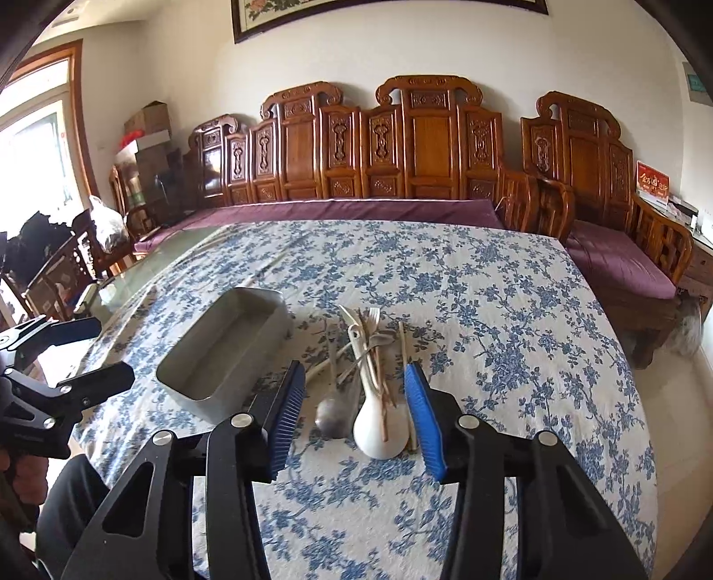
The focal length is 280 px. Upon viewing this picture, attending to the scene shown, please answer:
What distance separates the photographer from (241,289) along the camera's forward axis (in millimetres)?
424

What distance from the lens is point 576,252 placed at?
0.664m

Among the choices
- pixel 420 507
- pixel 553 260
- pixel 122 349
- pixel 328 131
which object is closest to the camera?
pixel 420 507

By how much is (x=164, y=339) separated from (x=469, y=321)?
52.5cm

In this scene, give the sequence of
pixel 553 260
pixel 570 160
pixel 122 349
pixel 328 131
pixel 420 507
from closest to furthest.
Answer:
1. pixel 420 507
2. pixel 122 349
3. pixel 553 260
4. pixel 570 160
5. pixel 328 131

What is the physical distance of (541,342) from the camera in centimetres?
32.9

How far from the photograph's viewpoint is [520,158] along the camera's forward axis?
1049mm

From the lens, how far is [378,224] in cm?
71.2

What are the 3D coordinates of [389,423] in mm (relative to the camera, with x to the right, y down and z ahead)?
(33, 118, 246)

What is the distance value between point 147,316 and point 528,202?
101.6 cm

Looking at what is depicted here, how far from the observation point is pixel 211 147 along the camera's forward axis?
1.488m

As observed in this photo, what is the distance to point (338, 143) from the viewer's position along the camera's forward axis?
125.7 centimetres

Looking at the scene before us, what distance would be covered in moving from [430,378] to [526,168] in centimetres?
122.0

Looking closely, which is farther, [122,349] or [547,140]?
[547,140]

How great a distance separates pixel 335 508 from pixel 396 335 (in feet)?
0.784

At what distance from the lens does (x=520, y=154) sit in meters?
1.038

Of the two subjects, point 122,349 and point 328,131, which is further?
point 328,131

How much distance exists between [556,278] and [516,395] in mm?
320

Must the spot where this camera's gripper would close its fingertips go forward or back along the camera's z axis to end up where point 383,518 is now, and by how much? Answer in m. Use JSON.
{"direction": "forward", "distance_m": 0.060}

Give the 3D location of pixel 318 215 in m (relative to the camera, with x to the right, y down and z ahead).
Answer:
(-0.159, -0.375, 1.152)

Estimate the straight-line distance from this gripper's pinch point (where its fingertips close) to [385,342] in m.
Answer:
0.228

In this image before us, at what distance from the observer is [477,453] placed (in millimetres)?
63

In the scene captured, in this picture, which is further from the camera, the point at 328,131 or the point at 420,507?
the point at 328,131

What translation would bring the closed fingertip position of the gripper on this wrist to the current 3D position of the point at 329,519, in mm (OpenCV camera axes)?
(-25, 163, 64)

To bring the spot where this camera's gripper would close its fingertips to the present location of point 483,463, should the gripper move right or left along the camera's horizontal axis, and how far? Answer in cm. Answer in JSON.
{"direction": "right", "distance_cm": 3.4}

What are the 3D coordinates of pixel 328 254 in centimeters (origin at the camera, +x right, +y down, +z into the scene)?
(-5.9, -10.4, 59.9)

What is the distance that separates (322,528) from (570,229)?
897 millimetres
